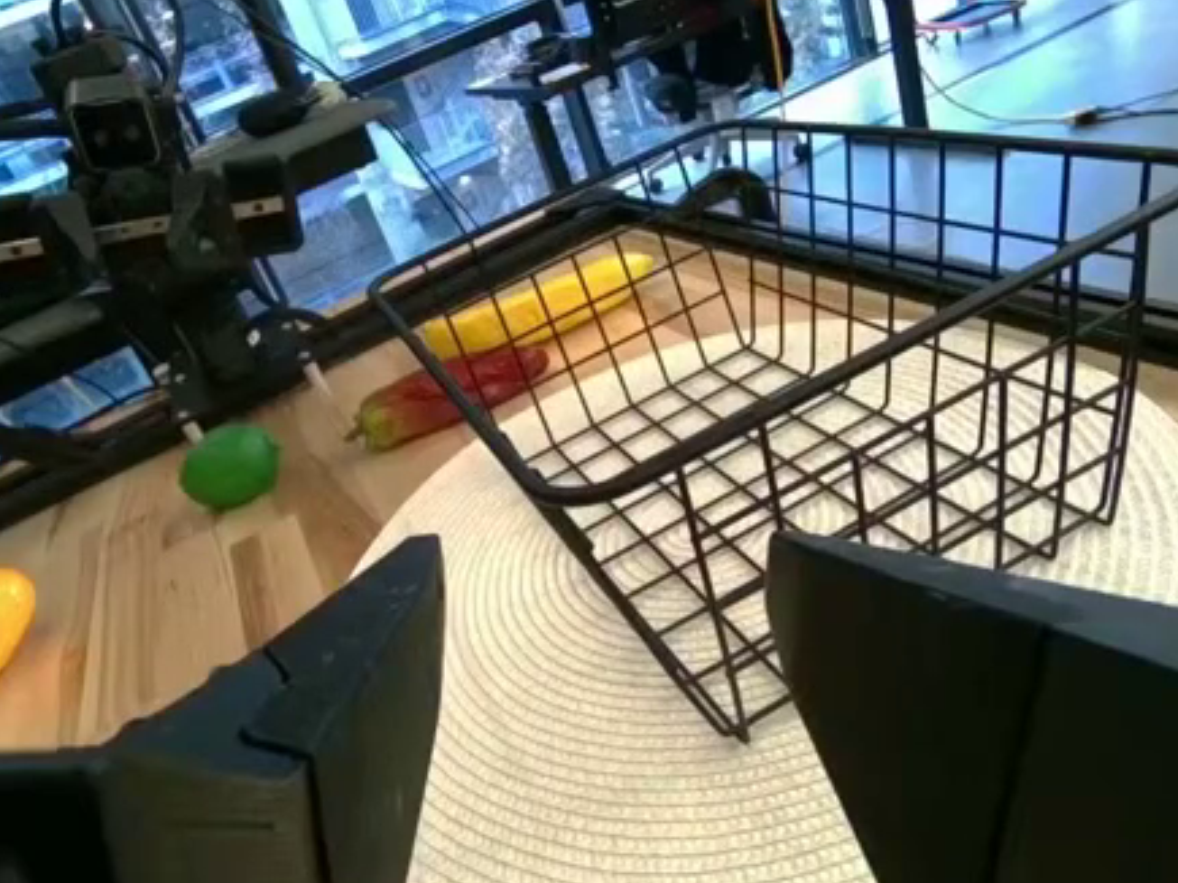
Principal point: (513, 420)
- Where in 3D space is the lime, relative to the camera? Use the camera axes x right, y down, z forward and give the answer in mm.
= (-192, 25, 565)
